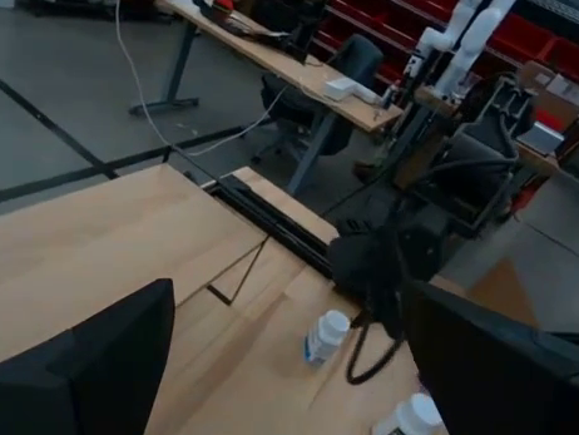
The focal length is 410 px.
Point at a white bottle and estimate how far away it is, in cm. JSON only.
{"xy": [326, 334], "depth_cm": 59.6}
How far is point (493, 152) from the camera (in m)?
0.39
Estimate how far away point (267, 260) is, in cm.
78.3
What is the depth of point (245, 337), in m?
0.62
